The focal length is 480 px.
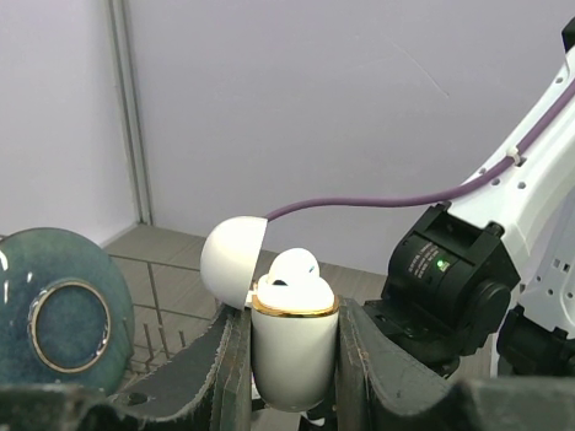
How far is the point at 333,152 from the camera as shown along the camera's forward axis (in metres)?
0.84

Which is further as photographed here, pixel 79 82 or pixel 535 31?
pixel 79 82

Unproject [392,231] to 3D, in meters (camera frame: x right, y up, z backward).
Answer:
(0.185, -0.029, -0.844)

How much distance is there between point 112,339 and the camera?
0.52 meters

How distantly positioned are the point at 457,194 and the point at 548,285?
188mm

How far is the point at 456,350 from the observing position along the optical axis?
32.4 cm

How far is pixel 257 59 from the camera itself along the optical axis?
0.84 metres

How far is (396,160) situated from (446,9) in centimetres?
23.4

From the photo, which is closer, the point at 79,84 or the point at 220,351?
the point at 220,351

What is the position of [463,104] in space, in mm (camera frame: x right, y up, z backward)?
(268, 167, -732)

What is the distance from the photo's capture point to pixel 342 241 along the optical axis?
89.0cm

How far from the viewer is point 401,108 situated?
0.77 meters

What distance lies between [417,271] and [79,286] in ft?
1.14

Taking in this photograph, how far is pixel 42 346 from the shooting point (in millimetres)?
454

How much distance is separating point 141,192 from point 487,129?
0.68 metres

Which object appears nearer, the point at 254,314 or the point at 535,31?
the point at 254,314

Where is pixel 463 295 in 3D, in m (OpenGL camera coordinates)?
(0.117, -0.053, -0.312)

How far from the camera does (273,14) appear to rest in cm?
79.8

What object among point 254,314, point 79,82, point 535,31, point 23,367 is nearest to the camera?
point 254,314

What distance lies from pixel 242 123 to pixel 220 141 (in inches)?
2.43

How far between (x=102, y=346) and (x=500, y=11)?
2.190 ft

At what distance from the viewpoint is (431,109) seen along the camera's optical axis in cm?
75.4

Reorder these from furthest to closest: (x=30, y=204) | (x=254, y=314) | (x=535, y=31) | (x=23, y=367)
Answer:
(x=30, y=204), (x=535, y=31), (x=23, y=367), (x=254, y=314)
